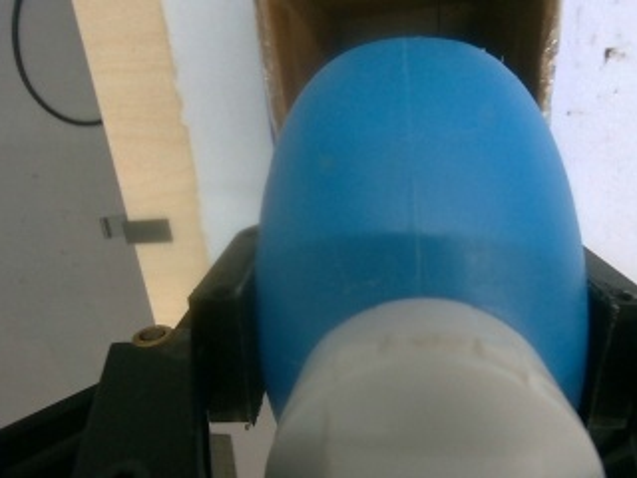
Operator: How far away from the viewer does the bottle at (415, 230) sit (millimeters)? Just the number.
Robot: 66
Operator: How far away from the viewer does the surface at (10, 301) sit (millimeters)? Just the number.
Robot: 1302
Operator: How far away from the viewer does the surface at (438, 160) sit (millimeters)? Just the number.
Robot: 69
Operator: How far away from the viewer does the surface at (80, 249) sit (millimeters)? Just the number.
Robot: 1197
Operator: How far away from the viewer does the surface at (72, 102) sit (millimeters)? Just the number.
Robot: 1063
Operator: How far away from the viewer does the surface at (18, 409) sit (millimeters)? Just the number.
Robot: 1465
